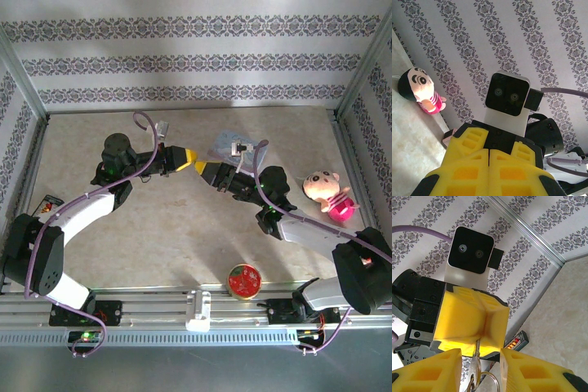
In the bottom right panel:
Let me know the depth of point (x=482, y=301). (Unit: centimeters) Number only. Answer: 11.4
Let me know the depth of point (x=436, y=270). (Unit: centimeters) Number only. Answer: 68.6
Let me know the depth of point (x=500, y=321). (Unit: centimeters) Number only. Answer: 10.3
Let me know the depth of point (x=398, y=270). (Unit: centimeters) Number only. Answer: 64.9
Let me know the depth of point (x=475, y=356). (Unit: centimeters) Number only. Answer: 10.2
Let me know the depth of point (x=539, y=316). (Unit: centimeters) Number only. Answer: 64.5
